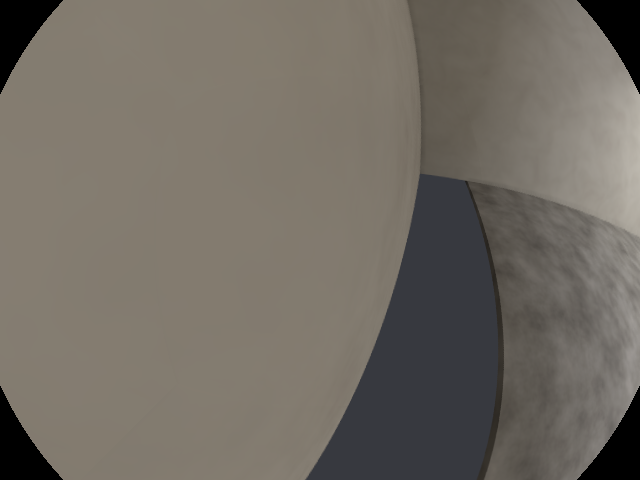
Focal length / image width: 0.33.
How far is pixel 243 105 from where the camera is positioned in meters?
0.066

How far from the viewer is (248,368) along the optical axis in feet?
0.310

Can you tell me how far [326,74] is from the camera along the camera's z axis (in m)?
0.111

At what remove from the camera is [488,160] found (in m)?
1.589

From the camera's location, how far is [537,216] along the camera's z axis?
116.0 centimetres

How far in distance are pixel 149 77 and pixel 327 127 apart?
0.111 meters

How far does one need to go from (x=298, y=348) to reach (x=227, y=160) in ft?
0.443

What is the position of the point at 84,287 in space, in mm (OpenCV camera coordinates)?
(-60, 12, 29)

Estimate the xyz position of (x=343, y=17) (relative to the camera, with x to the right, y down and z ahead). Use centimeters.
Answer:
(2.1, -19.5, 11.1)

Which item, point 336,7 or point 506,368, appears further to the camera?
point 506,368

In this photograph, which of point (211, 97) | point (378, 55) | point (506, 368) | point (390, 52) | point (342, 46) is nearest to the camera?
point (211, 97)

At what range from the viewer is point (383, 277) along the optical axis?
487 millimetres

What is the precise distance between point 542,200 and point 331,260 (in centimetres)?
272.7

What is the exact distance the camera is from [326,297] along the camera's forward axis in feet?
0.574

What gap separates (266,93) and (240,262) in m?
0.073

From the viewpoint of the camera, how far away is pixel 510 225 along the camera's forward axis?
1.135 m

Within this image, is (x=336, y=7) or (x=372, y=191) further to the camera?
(x=372, y=191)

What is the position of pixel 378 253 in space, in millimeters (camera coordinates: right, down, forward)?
(102, 24, 361)

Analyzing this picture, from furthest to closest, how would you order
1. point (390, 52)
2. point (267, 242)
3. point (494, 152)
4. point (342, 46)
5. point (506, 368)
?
point (494, 152)
point (506, 368)
point (390, 52)
point (342, 46)
point (267, 242)

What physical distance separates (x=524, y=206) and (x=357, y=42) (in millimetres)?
2219

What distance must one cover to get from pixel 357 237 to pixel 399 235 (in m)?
0.509

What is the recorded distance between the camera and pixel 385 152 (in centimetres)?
29.6
